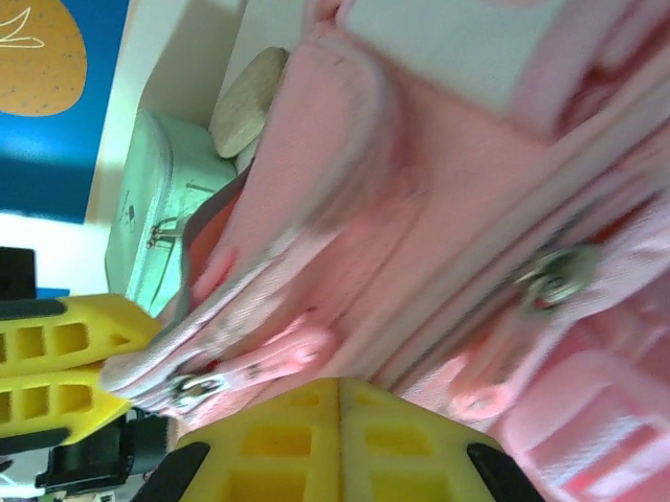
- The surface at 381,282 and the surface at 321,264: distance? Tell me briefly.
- Roughly 1.6 cm in a straight line.
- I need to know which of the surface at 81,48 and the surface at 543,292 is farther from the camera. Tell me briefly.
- The surface at 81,48 is further.
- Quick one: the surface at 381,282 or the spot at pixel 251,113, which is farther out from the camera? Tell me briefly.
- the spot at pixel 251,113
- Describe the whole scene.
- A pink fabric bag with zips and a buckle fills most of the view, with yellow gripper fingers in front of it. Behind it on the left are a mint green zipped case and a rounded beige object. A blue panel with an orange-brown round shape on it is in the upper left corner.
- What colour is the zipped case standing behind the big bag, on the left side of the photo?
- Pale mint green.
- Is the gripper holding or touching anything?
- The gripper's yellow fingers are right up against a pink zipped bag, but it isn't clear that they are gripping it.
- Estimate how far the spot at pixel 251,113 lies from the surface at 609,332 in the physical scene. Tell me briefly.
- Somewhere around 39.4 cm.
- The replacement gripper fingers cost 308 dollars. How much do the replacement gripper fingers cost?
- They cost 308 dollars.
